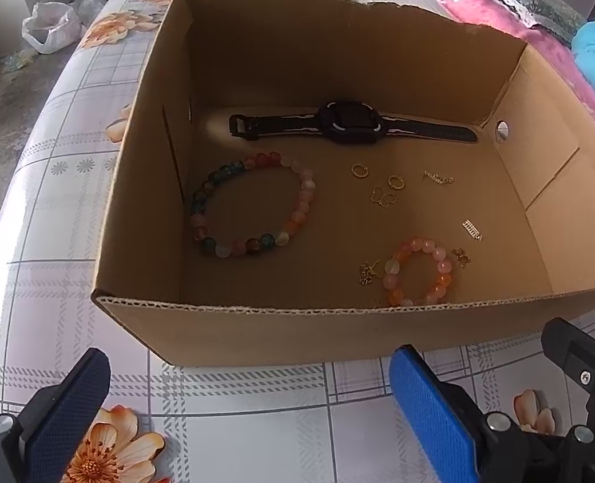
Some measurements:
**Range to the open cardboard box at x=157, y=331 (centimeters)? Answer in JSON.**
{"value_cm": 10.7}

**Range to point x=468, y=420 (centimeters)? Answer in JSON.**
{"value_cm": 7.1}

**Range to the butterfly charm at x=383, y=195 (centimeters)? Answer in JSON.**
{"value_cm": 25.5}

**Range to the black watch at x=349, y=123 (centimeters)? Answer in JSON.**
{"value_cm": 26.9}

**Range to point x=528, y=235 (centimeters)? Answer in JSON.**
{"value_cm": 26.2}

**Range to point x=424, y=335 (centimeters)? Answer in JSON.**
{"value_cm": 14.1}

